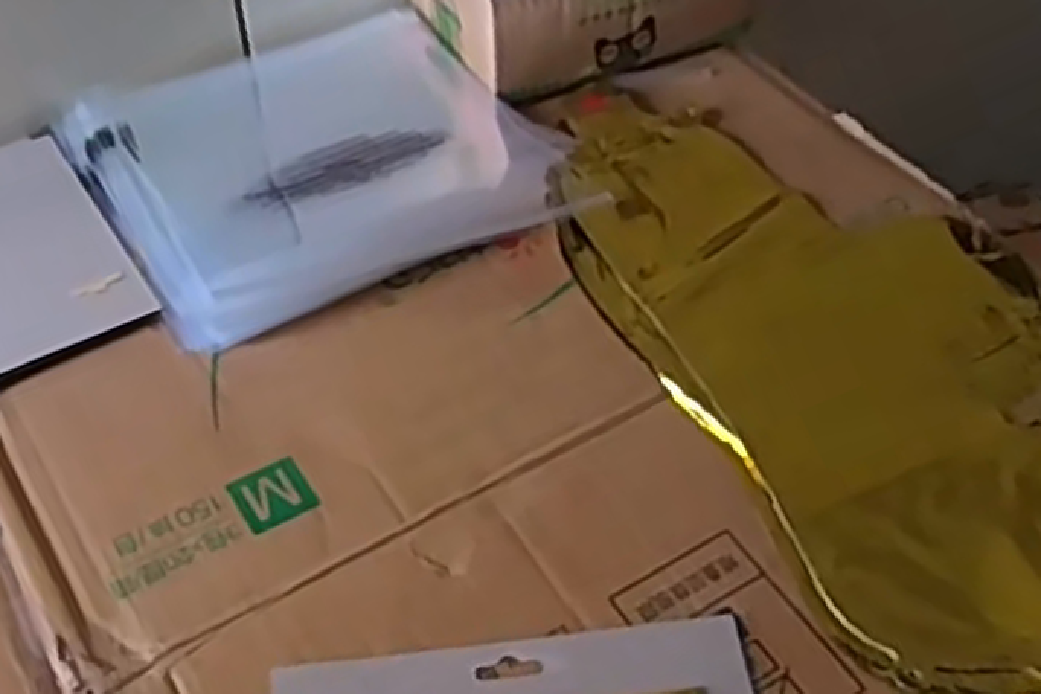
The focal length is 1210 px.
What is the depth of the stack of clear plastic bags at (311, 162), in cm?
68.4
